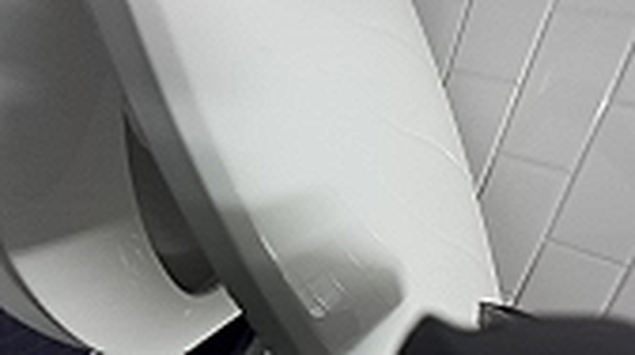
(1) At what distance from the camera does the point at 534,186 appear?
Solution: 0.37 m.
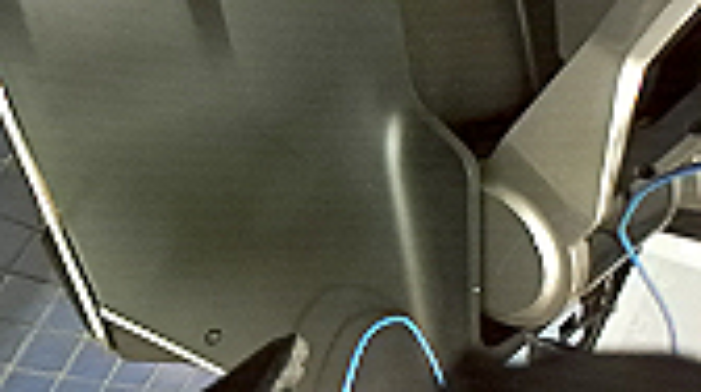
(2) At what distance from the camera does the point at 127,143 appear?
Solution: 0.17 m.
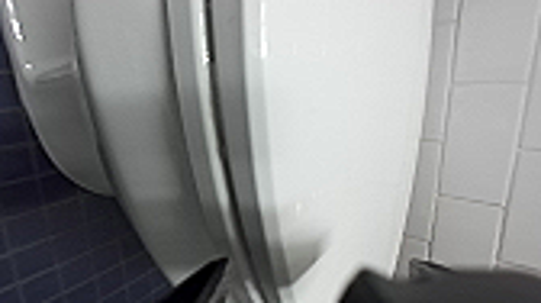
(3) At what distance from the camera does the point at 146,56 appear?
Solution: 0.12 m.
